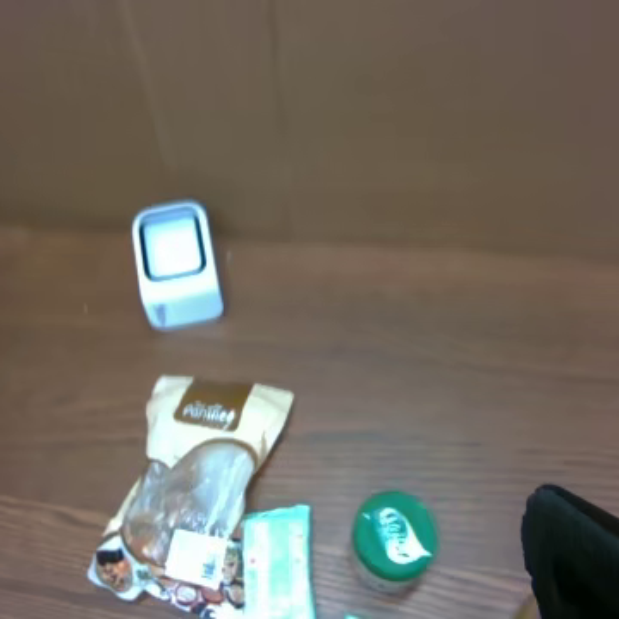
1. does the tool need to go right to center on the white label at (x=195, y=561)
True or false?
False.
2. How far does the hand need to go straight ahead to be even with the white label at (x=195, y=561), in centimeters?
27.5
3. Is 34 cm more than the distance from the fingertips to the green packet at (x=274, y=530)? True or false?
False.
